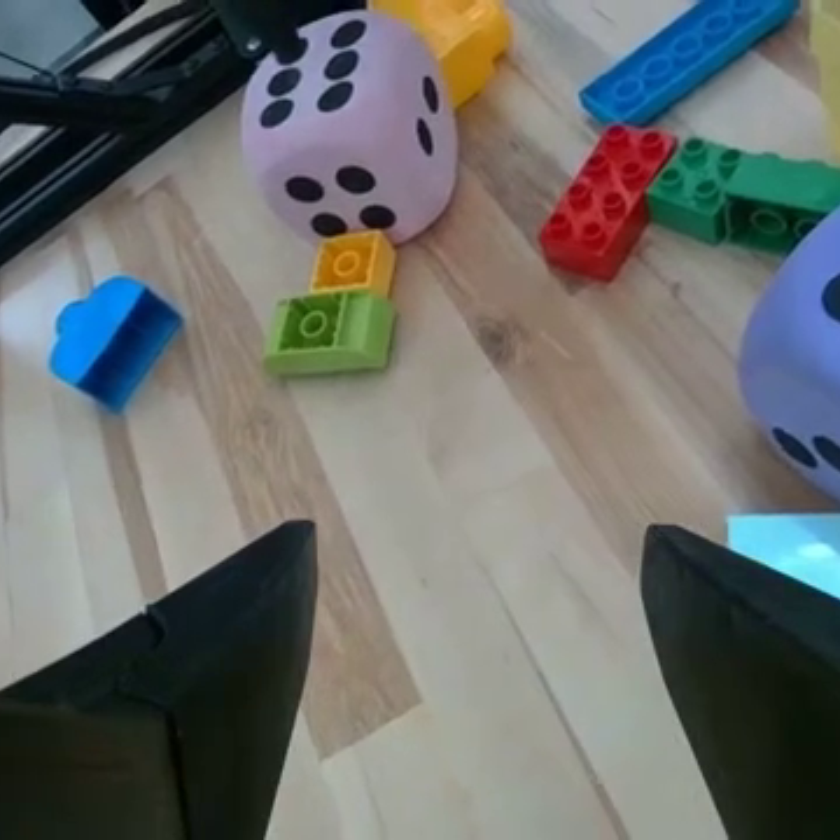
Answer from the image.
(1) In the camera image, which side of the hand is the blue block @ (117, 325) on: right or left?
Solution: Left
(2) The pink die: which way does the blue block @ (117, 325) have to move to get there, right or left?
Solution: Right
(3) Down or up — which way should the gripper shift in the frame to retreat from the pink die?
Solution: Down
(4) Ignoring left and right, is the pink die up or down from the blue block @ (117, 325) in the picture?
Solution: Up
